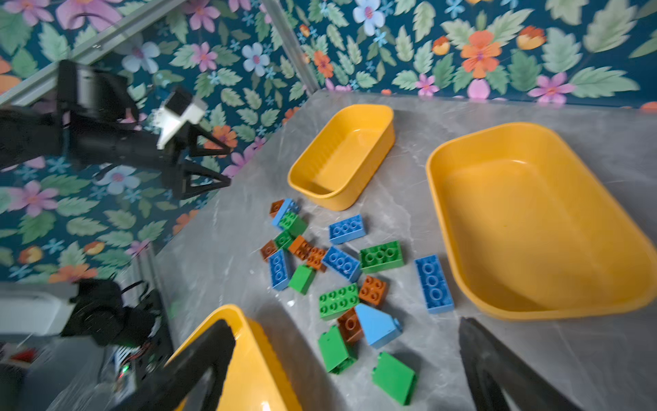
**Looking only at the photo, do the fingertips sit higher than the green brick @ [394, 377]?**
yes

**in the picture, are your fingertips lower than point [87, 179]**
yes

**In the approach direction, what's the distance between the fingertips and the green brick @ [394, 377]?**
78 millimeters

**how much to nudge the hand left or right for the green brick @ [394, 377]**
right 57 millimeters

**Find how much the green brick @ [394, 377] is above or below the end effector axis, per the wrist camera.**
down 187 millimeters

